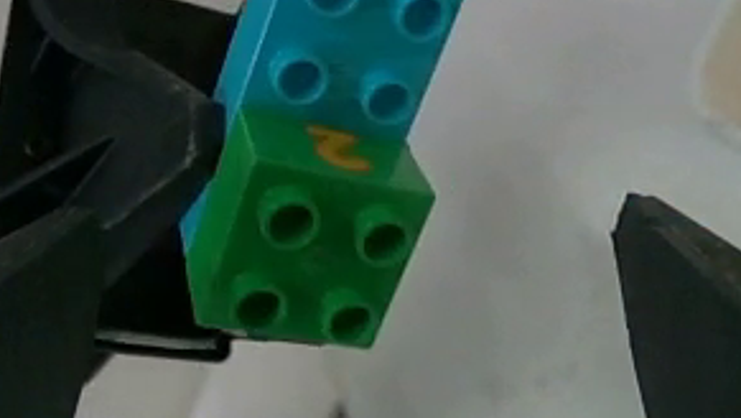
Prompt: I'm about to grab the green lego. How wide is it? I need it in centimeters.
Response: 3.5 cm

